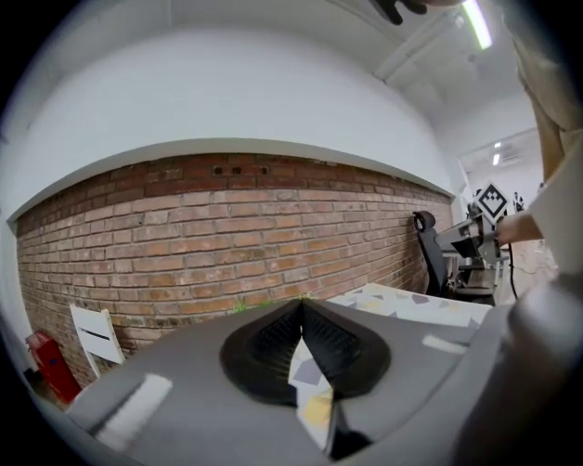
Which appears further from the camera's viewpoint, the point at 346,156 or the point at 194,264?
the point at 346,156

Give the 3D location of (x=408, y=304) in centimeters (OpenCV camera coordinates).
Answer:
(45.1, 27.7, 41.0)

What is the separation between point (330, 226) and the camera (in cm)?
66.0

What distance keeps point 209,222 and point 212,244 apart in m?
0.087

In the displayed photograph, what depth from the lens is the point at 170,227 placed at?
0.442 m

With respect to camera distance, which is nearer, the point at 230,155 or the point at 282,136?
the point at 282,136

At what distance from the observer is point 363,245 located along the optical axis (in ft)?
2.355

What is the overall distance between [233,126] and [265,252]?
0.488 meters

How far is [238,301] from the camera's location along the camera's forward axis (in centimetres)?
49.7

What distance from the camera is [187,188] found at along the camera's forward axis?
1.547ft

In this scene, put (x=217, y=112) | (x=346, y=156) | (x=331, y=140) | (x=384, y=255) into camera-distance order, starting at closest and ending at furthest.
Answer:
(x=217, y=112) → (x=331, y=140) → (x=346, y=156) → (x=384, y=255)

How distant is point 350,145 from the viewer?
56.7cm

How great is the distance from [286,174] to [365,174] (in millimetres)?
528

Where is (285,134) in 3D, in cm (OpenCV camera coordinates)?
(-2.4, -37.5, 46.2)

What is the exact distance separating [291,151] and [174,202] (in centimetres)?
52.4

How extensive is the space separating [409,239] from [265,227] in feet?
3.561

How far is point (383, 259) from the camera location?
76.6cm

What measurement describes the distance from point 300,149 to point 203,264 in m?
0.594

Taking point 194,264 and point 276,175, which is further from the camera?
point 276,175

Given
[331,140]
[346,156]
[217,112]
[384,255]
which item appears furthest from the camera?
[384,255]

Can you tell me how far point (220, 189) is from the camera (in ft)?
1.690

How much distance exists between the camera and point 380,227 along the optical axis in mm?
778

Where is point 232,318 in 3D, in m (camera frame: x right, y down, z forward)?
(-0.035, 0.052, 0.072)
